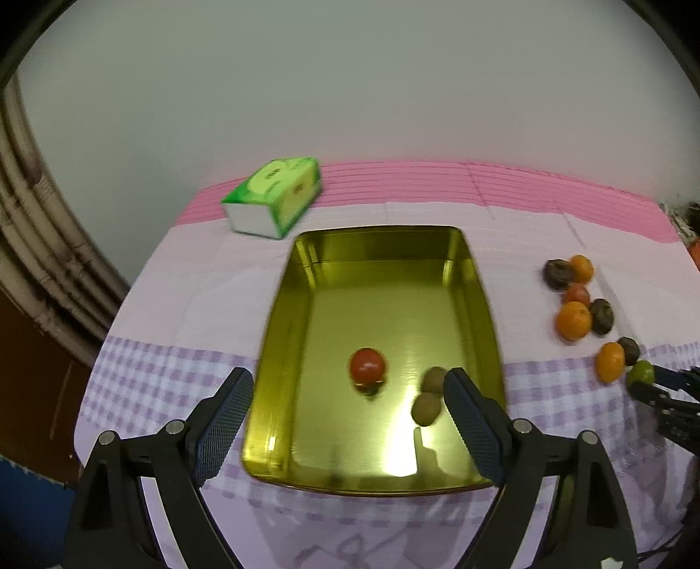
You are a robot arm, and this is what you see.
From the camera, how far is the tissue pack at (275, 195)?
32.0 cm.

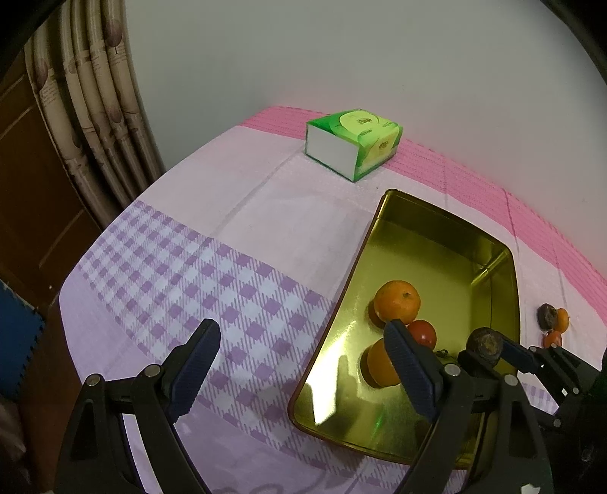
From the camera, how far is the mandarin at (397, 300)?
17.6 cm.

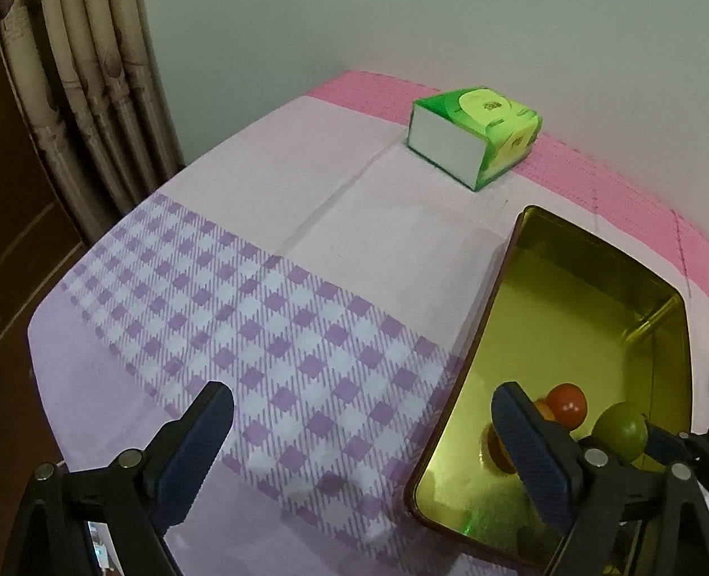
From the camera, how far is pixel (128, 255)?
25.8 cm.

